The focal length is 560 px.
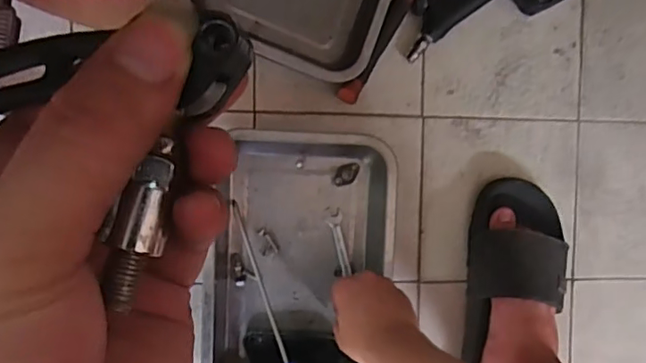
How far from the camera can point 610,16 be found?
2.304 feet

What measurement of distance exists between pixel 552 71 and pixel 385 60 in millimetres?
214

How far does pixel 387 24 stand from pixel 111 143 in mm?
566

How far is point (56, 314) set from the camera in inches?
4.22

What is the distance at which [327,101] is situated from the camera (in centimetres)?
66.4

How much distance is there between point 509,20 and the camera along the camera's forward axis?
0.691 m

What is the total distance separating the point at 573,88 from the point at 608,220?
17.5 centimetres

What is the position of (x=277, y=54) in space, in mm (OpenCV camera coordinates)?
(-48, -136, 616)

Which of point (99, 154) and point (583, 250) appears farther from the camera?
point (583, 250)

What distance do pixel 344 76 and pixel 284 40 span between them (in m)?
0.089

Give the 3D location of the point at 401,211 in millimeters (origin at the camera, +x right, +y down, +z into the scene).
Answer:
(97, 38, 682)

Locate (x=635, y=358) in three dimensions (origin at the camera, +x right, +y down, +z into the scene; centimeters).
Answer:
(41.7, 23.6, 72.2)

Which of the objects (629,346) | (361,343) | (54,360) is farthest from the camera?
(629,346)

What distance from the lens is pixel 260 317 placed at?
0.658 meters

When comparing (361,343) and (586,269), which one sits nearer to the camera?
(361,343)

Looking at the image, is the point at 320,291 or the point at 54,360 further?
the point at 320,291

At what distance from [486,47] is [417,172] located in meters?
0.175

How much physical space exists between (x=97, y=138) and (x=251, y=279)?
0.564 m

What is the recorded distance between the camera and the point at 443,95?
685 mm

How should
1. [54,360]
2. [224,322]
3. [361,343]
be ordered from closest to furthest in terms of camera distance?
[54,360] < [361,343] < [224,322]

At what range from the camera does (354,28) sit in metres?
0.661

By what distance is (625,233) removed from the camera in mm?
711

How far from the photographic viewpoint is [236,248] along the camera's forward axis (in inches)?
25.60
